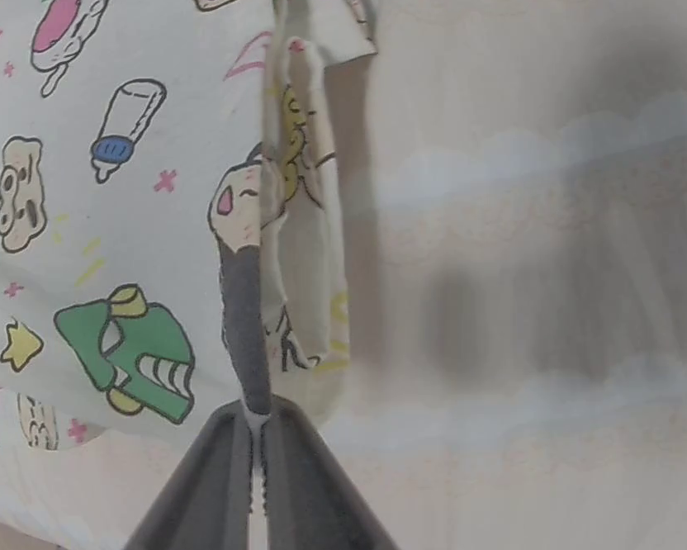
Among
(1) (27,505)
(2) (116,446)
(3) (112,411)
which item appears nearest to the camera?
(3) (112,411)

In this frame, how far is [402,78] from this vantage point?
14.3cm

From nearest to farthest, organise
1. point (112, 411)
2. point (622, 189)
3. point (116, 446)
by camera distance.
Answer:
point (112, 411) < point (622, 189) < point (116, 446)

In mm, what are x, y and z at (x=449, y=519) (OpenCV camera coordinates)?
(38, 84, 144)

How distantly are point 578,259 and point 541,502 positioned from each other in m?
0.079

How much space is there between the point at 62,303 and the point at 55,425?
0.160ft

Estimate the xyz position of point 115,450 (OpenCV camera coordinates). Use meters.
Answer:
(-0.098, 0.084, 0.175)

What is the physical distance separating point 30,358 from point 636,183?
0.203 metres

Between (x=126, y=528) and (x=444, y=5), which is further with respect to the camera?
(x=126, y=528)

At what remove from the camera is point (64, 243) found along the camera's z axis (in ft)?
0.398

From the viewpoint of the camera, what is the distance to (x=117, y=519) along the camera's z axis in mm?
177

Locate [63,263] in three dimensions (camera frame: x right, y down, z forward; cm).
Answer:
(-9.0, -0.1, 12.1)

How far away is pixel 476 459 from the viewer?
142 mm

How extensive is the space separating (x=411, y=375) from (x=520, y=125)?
0.089m

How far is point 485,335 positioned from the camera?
14.0 cm

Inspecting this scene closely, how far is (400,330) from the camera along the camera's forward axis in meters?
0.146

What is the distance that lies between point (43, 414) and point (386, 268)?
0.137 metres

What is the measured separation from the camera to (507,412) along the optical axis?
0.139 m

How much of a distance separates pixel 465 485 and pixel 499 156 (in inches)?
4.25

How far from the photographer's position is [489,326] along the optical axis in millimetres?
140

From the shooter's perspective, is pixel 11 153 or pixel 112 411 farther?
pixel 11 153

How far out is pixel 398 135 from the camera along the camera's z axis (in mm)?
143

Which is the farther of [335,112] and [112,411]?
[335,112]
